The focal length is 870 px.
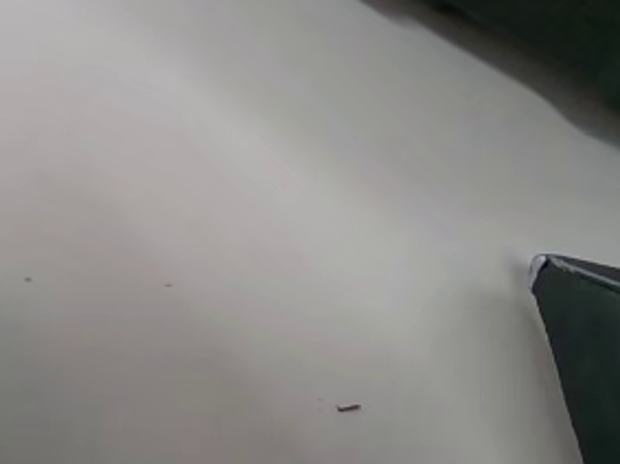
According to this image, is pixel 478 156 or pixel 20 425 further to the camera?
pixel 478 156

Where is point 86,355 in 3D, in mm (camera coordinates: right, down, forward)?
(-26, 15, 99)

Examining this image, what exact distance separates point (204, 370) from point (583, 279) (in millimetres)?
43

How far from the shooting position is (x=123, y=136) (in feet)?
0.38

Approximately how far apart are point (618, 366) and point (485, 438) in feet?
0.06

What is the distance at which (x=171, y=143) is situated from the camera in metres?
0.12

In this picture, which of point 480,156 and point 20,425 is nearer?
point 20,425

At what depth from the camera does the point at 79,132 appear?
0.380ft

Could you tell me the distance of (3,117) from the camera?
4.55 inches

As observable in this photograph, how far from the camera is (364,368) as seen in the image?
0.10 m

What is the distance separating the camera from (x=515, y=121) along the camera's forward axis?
12.3 cm

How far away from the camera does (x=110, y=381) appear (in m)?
0.10

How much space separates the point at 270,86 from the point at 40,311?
0.149 ft

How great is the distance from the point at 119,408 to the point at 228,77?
51 millimetres

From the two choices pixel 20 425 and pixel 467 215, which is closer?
pixel 20 425

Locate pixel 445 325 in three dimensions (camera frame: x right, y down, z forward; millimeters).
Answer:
(16, 11, 106)

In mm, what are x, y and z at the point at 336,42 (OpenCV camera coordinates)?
(3, -28, 129)

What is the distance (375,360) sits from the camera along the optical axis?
103 mm

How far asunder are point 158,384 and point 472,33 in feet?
0.24

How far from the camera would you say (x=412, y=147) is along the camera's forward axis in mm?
119
